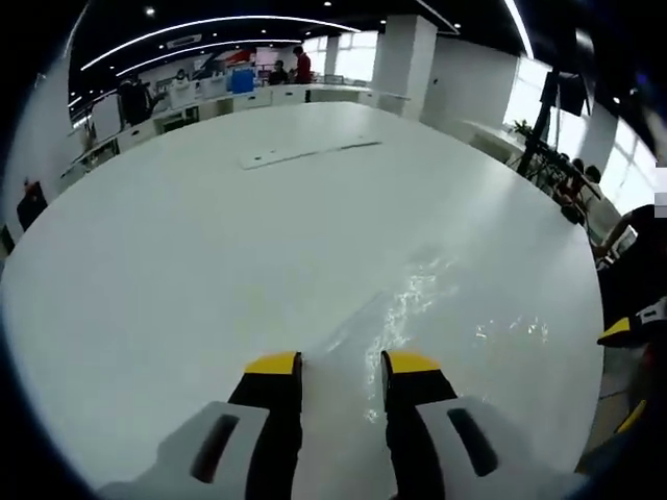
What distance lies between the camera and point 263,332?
0.136 metres

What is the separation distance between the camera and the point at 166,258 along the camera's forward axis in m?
0.167

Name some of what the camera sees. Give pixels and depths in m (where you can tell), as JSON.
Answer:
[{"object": "clear plastic zip bag", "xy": [417, 302]}, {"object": "white table", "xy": [208, 229], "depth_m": 0.201}]

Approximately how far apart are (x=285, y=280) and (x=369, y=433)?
0.126 meters

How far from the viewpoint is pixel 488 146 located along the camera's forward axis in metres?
1.565

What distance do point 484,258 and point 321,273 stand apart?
179mm

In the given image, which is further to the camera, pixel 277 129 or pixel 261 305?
pixel 277 129

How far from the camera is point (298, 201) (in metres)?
0.247

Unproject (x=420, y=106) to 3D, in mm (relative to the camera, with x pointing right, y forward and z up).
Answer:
(1454, 3146, 2654)

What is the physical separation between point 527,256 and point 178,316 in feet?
1.305

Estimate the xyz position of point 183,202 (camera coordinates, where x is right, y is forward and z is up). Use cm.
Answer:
(-20.6, 23.2, 6.7)

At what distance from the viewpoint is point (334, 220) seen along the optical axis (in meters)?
0.227

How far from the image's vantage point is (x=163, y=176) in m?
0.287

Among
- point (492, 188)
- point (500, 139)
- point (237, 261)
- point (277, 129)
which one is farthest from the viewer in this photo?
point (500, 139)

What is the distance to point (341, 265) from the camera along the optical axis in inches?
7.28

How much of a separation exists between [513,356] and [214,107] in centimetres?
290.8

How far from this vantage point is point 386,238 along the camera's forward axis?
0.705 feet

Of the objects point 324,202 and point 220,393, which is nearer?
point 220,393
